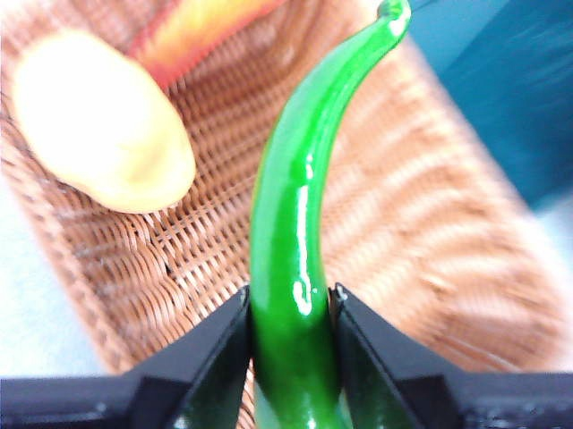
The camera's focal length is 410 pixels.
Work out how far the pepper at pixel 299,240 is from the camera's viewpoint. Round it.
Its depth is about 10 centimeters.
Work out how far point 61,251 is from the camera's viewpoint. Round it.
Its depth is about 19 centimeters.
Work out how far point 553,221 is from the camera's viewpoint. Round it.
Its depth is about 26 centimeters.
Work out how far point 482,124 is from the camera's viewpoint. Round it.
Its depth is about 27 centimeters.
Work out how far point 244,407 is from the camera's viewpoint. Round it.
Its depth is about 6 centimeters.
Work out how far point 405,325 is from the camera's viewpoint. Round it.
Its depth is about 24 centimeters.
